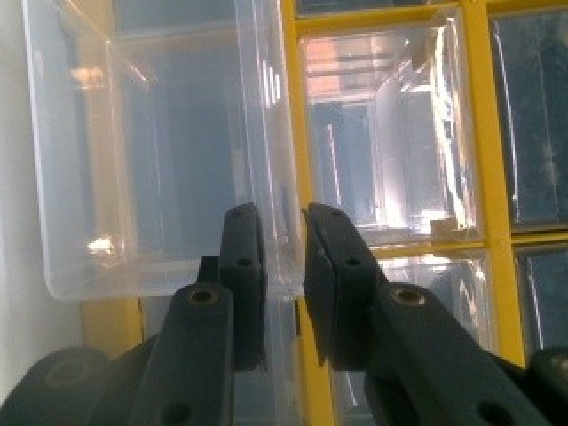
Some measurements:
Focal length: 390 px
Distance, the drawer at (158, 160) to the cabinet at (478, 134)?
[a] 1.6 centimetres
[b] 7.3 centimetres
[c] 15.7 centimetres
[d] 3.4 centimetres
[c]
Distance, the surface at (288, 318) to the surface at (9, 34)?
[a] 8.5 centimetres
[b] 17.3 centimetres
[b]
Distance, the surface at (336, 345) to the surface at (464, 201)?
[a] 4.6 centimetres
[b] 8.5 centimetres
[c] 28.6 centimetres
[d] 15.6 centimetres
[d]
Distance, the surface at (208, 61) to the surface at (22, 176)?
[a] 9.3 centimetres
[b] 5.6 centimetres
[a]
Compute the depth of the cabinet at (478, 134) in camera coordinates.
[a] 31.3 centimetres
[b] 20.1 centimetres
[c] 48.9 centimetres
[b]
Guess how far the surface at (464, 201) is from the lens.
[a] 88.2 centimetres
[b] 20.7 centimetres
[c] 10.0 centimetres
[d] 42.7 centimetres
[b]
